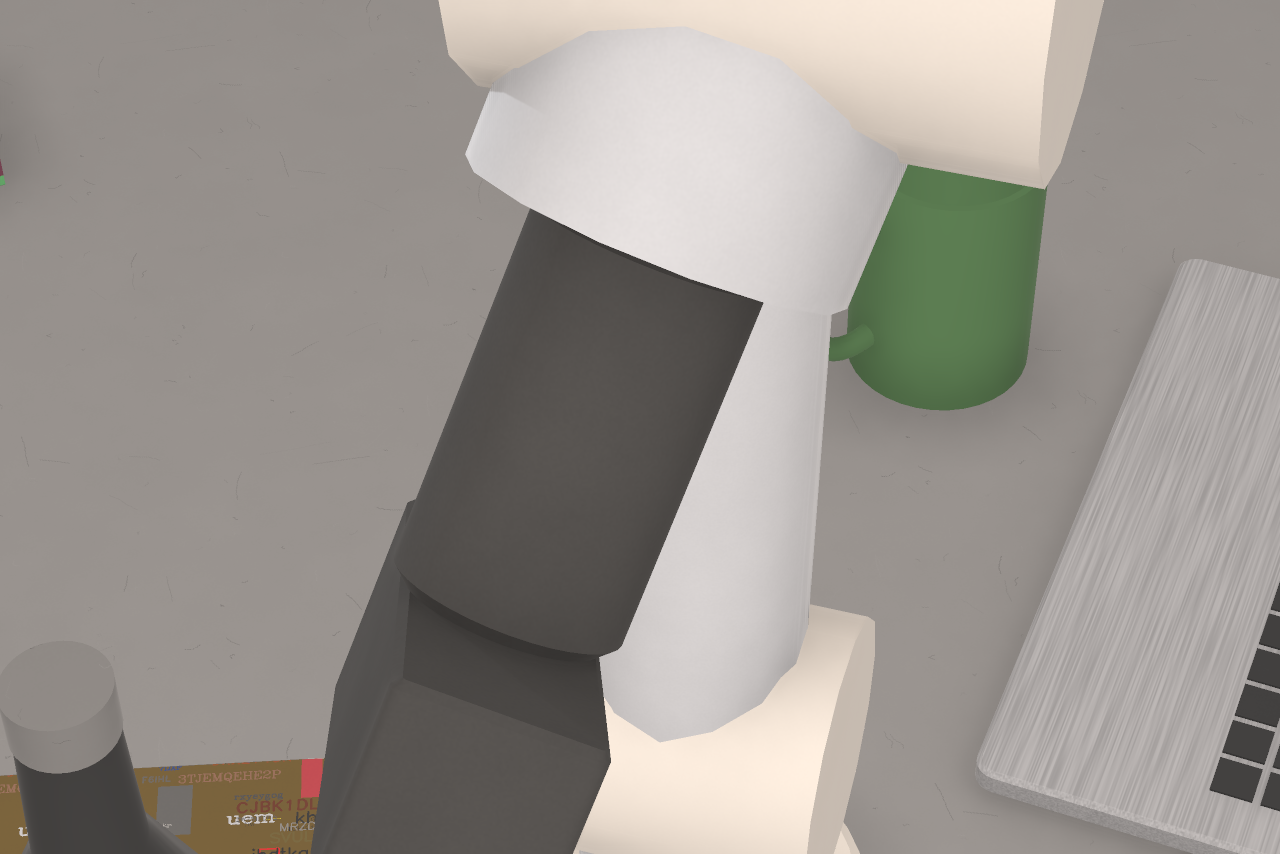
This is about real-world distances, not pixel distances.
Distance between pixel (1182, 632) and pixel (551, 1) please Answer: 27.9 inches
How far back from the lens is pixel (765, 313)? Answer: 32.8 inches
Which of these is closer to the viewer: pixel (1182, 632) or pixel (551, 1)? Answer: pixel (551, 1)
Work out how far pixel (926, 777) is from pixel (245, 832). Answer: 10.4 inches
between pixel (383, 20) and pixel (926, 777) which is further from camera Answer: pixel (383, 20)
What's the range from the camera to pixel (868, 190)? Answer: 20.4 inches
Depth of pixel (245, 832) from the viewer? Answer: 39.9 inches
